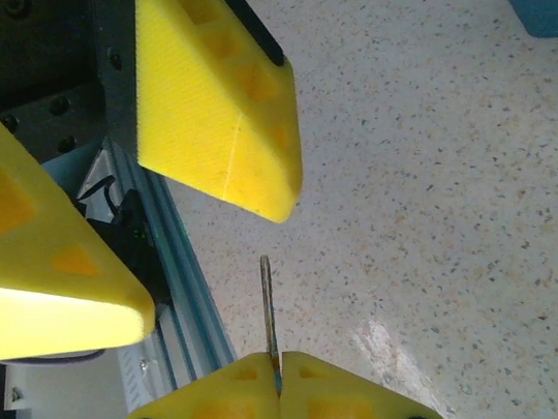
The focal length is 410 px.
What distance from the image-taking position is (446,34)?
0.25 metres

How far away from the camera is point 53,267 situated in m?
0.06

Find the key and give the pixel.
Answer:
(269, 312)

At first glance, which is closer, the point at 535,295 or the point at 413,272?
the point at 535,295

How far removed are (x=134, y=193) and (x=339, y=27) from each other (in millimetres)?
333

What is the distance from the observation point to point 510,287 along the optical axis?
0.18 meters

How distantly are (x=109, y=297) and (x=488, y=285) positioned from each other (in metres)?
0.18

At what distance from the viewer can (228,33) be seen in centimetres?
9.9

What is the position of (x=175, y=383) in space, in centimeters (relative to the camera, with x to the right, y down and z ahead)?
(-9.5, 16.0, 36.4)

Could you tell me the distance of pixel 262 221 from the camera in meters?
0.33

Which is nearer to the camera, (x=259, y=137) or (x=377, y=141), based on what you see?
(x=259, y=137)

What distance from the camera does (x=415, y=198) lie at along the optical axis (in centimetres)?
23.2

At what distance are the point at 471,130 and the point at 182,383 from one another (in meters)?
0.30

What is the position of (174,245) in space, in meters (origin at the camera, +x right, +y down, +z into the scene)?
(-0.111, 0.039, 0.427)

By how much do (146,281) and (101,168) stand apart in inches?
13.09

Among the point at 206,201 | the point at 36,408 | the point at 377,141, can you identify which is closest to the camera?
the point at 377,141

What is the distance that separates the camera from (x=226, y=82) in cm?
9.1

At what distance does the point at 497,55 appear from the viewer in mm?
219
